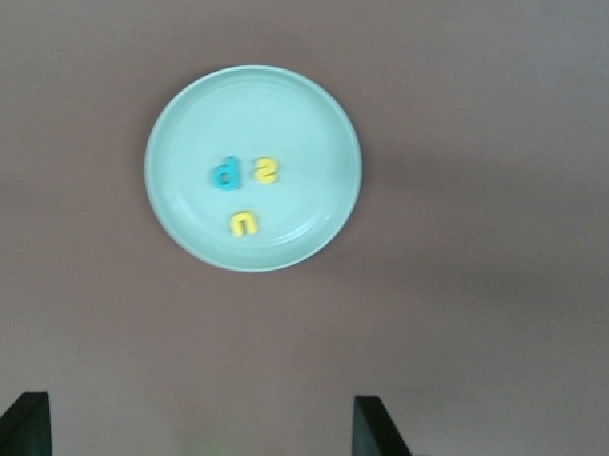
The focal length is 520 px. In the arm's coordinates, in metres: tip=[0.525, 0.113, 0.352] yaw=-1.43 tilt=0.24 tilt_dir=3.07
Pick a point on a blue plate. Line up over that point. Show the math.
Blue plate: pixel (253, 156)
Going straight down, the gripper lands at: (243, 157)
Offset right in the image ≈ 0.010 m
Offset up in the image ≈ 0.001 m
Image right, in the arm's axes = (cos(yaw), sin(yaw)) = (cos(-1.43), sin(-1.43)) = (0.140, -0.990)
Image up, in the arm's axes = (-sin(yaw), cos(yaw)) = (0.990, 0.140)
Move = offset right · image right + offset up · image up = 0.010 · (0.140, -0.990) + 0.001 · (0.990, 0.140) = (0.002, -0.010) m
New position = tip + move = (0.525, 0.113) + (0.002, -0.010) = (0.527, 0.103) m
Distance to move = √(0.002² + (-0.010)²) = 0.010 m
Lined up to begin with (within 0.02 m)? 0.010 < 0.02, so yes
